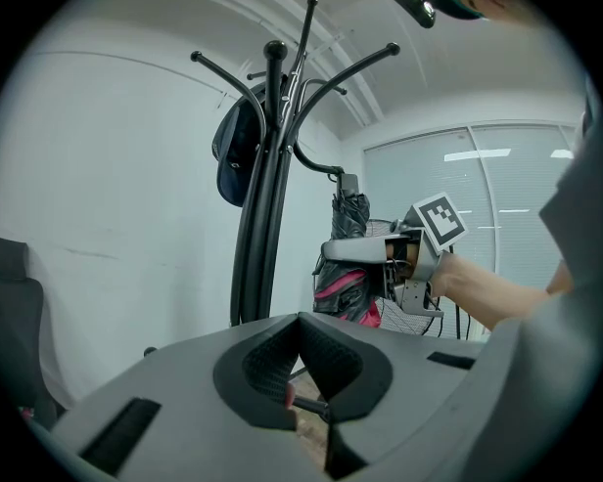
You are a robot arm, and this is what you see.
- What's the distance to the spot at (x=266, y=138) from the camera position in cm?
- 18.6 centimeters
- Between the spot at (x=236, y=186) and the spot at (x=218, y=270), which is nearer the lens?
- the spot at (x=236, y=186)
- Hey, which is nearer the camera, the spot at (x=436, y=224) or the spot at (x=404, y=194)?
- the spot at (x=436, y=224)
